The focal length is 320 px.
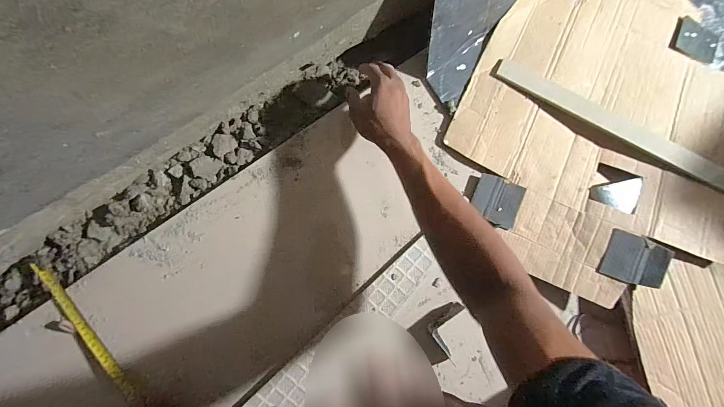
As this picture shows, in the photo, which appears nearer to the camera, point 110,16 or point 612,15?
point 110,16

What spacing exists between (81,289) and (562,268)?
0.775 metres

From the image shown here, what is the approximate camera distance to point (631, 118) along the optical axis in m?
0.611

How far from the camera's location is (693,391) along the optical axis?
534 mm

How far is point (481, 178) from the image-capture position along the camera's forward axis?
0.580 metres

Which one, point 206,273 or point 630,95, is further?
point 630,95

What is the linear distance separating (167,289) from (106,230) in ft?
0.449

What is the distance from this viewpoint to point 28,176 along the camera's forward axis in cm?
32.7

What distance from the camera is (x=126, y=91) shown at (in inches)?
12.27

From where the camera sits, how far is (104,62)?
0.270m

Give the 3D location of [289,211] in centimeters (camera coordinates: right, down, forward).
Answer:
(-12.2, 1.3, 54.1)

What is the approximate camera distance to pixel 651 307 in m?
0.545

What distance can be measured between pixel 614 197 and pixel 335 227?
0.496 meters

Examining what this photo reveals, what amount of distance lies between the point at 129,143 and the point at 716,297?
0.912 m

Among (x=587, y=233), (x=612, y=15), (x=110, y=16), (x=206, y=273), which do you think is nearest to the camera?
(x=110, y=16)

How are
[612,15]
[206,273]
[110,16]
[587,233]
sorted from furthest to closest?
[612,15] > [587,233] > [206,273] > [110,16]

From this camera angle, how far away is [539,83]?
0.607m

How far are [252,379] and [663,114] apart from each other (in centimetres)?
87.2

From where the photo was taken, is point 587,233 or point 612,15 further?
point 612,15

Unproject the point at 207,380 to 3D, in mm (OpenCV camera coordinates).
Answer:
(-237, 271, 494)

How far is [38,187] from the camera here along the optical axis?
35.1 cm

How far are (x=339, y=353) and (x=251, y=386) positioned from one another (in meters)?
0.144

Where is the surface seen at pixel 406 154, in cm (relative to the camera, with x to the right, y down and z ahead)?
(6.1, -6.7, 43.8)
